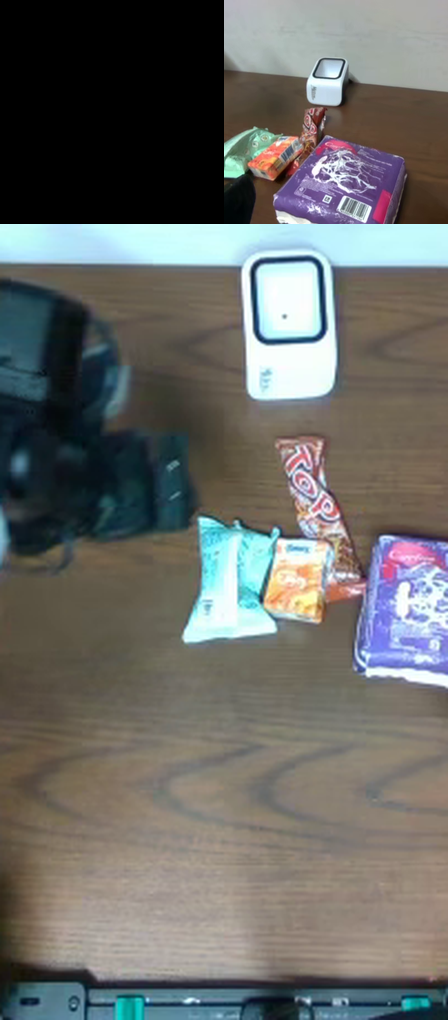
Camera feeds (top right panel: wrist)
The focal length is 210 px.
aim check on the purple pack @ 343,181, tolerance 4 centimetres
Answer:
no
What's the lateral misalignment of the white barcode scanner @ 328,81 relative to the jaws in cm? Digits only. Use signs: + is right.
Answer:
-5.9
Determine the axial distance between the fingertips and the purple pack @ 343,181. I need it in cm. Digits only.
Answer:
10.5
